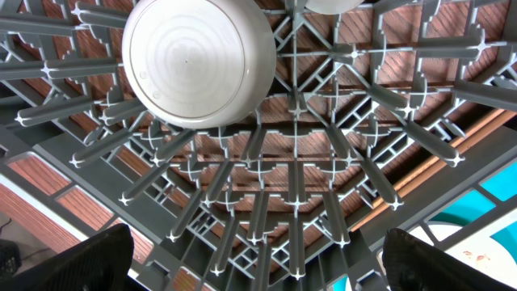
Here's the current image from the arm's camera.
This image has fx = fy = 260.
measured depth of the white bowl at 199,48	17.4 cm
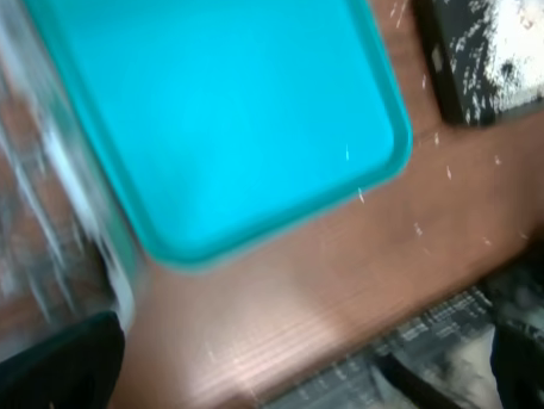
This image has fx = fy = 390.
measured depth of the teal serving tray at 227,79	37.8 cm
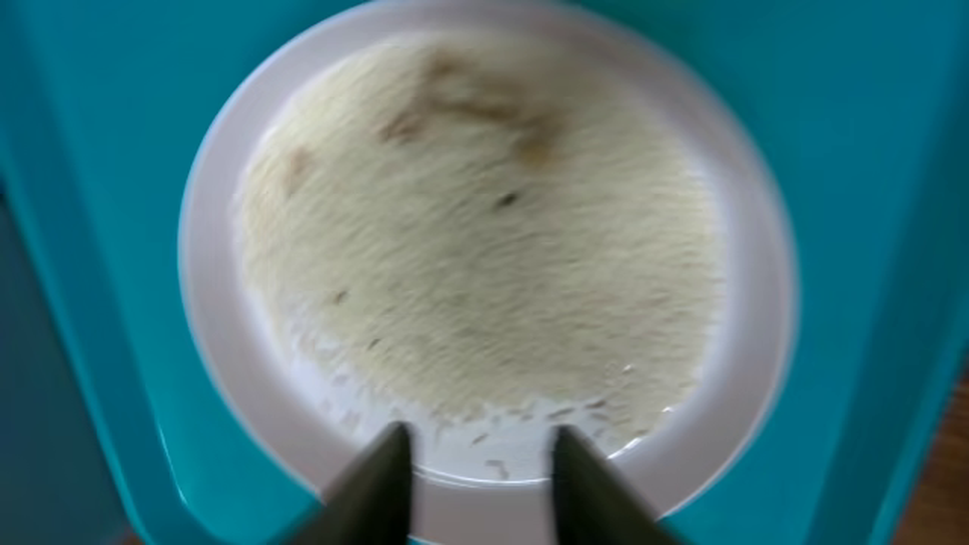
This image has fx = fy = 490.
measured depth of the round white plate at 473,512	20.0 cm
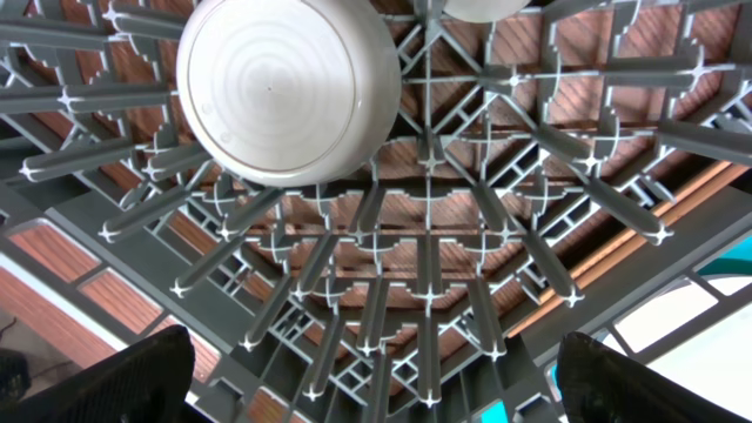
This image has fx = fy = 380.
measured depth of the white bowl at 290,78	17.5 cm
